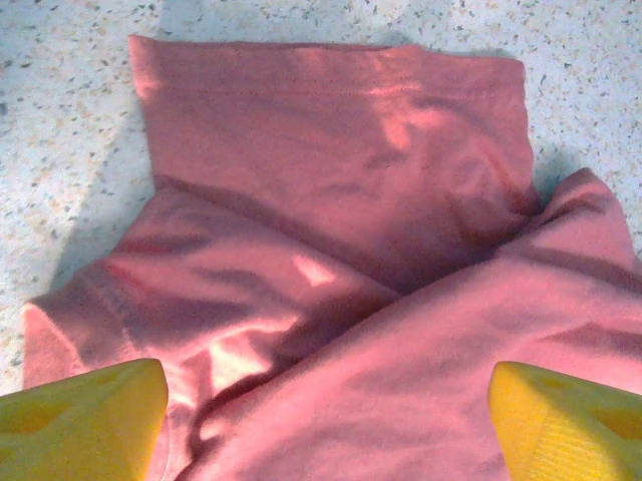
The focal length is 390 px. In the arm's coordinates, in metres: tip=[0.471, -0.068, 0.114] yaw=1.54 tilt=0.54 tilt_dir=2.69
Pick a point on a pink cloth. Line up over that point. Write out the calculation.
Pink cloth: at (335, 261)
Going straight down, the gripper lands at: (283, 321)
Error right in the image: about 0.025 m
Error up in the image: about 0.026 m
Image right, in the arm's axes = (cos(yaw), sin(yaw)) = (cos(1.54), sin(1.54)) = (0.031, 1.000)
Image up, in the arm's axes = (-sin(yaw), cos(yaw)) = (-1.000, 0.031)
Move = error right * image right + error up * image up = 0.025 * (0.031, 1.000) + 0.026 * (-1.000, 0.031) = (-0.025, 0.026) m
New position = tip + move = (0.471, -0.068) + (-0.025, 0.026) = (0.446, -0.042) m
Distance to move = sqrt((-0.025)^2 + 0.026^2) = 0.036 m
Lined up to begin with (within 0.02 m)? 0.036 >= 0.02, so no
